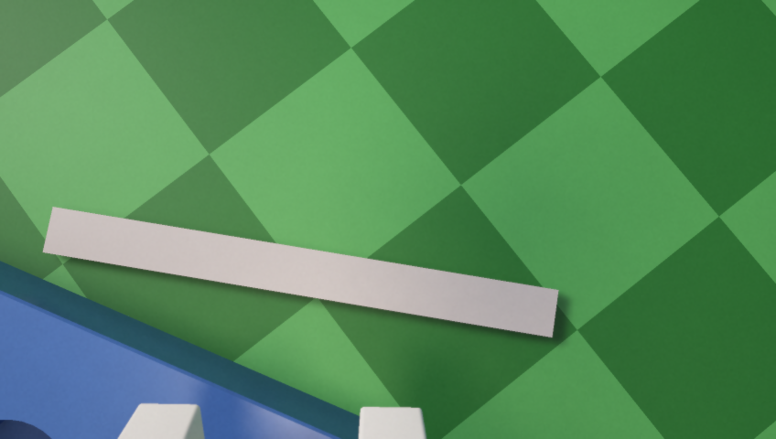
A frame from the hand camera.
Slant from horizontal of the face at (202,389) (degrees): 0 degrees
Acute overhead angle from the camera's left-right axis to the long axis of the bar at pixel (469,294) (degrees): 9 degrees
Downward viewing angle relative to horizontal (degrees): 84 degrees
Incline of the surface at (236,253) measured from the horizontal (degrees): 0 degrees
